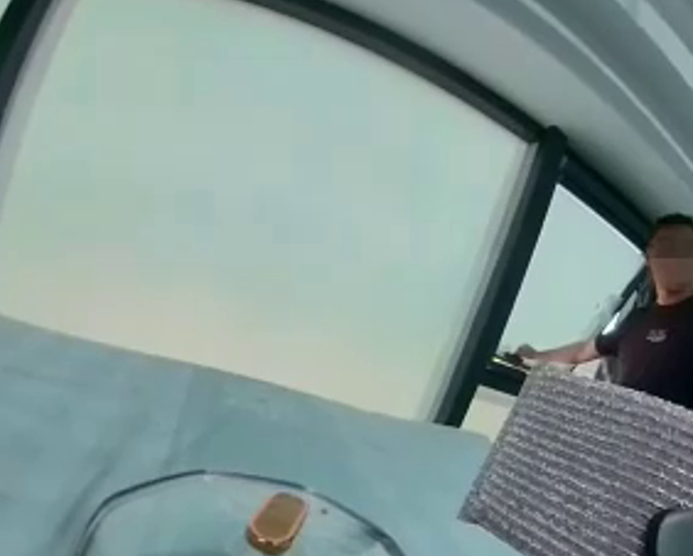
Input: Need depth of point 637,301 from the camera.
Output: about 147.7 cm
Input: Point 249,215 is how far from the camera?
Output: about 112.9 cm
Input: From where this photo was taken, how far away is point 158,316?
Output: about 107.4 cm
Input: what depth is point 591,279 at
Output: about 139.8 cm
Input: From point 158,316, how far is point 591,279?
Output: about 162.3 cm
